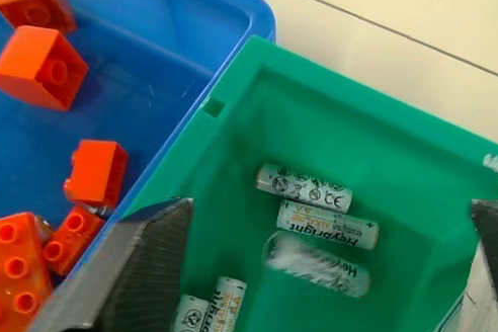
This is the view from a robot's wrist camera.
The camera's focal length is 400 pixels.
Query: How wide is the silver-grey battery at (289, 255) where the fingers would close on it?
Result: 1.7 centimetres
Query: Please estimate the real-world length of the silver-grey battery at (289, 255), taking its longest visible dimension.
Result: 5.7 centimetres
